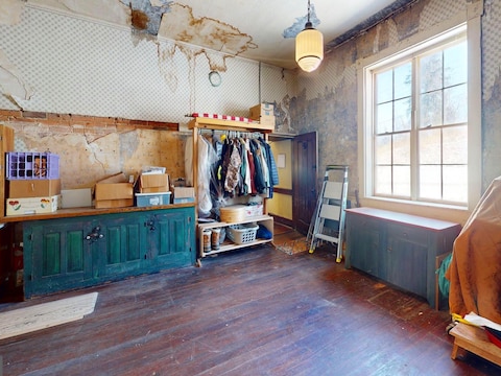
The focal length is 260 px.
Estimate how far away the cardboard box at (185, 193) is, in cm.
343.9
